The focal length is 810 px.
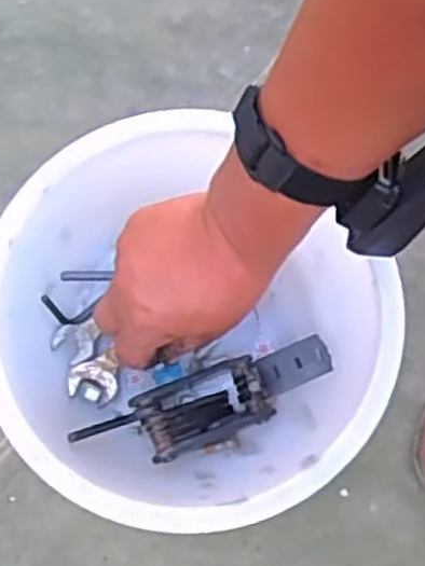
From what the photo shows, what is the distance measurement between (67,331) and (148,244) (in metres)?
0.106

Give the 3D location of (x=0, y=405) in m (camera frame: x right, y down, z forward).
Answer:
(-0.123, 0.072, 0.462)

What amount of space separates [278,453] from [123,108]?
0.889ft

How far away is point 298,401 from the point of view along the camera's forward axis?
1.741 ft

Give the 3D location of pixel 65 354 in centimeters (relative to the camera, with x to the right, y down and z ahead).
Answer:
(-9.8, 4.8, 53.4)

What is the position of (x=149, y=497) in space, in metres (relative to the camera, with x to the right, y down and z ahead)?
(-0.037, 0.124, 0.462)

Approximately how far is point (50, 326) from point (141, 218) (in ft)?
0.357

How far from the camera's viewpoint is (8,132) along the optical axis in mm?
582

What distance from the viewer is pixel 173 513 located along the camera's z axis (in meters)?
0.450

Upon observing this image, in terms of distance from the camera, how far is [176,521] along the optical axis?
1.473 ft

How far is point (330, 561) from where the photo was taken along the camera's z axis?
51.2cm

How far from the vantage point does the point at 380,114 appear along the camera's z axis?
1.153 ft

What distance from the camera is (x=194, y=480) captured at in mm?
500

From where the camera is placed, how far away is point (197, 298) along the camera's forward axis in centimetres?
45.5

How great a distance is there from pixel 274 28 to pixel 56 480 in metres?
0.357

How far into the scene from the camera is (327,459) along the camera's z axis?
46.0cm
